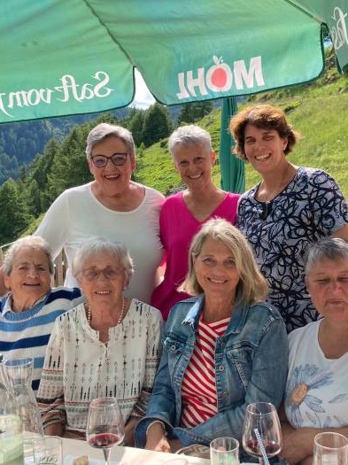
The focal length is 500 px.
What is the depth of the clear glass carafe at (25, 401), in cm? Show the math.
Endpoints: (18, 357), (30, 438)
Actual size ≈ 25.5 cm
Size in pixels = √((30 - 18)² + (438 - 357)²) = 82 px
Distance from the camera = focal length · actual size / size in pixels = 500 · 25.5 / 82 = 155.5 cm
